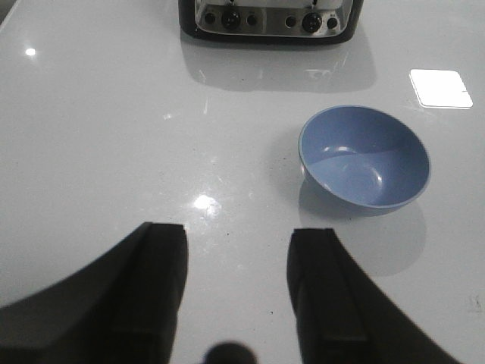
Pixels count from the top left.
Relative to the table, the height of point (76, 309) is 274 millimetres.
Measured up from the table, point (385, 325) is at 270 millimetres.
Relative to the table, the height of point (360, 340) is 271 millimetres.
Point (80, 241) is 0 millimetres above the table.
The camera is 349 millimetres above the table.
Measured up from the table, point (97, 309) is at 271 millimetres.
